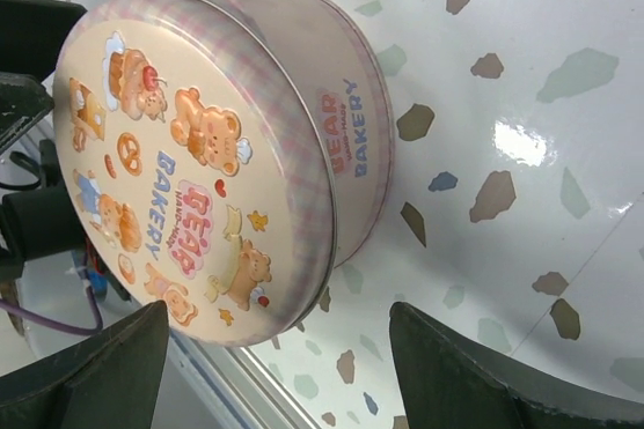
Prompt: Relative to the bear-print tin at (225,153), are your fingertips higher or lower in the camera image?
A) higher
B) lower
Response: B)

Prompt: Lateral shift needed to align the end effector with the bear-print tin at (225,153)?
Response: 1.6cm to the left.

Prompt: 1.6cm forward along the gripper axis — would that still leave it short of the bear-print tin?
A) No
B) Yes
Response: B)

